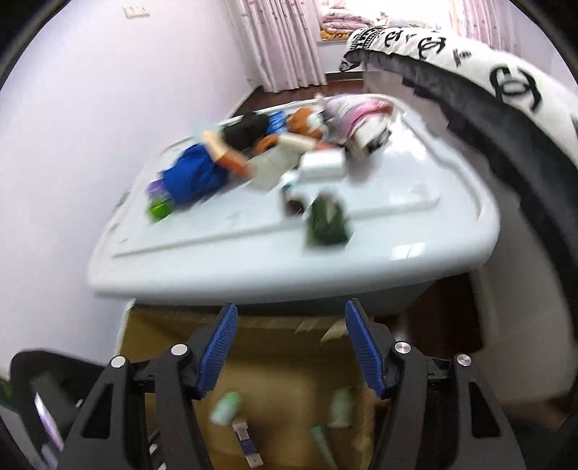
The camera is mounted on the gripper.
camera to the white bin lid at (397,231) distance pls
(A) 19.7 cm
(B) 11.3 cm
A
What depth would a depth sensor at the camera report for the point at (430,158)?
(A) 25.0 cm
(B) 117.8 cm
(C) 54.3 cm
A
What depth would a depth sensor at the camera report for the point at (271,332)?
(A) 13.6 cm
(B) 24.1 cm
B
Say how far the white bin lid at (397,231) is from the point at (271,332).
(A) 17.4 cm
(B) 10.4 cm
A
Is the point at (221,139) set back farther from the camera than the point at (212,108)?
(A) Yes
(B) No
B
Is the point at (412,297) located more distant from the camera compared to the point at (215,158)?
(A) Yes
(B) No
A
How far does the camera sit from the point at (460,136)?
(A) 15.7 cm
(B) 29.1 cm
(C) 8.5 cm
B
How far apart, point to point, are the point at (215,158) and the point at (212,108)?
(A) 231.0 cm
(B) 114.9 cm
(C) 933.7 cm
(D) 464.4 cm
B
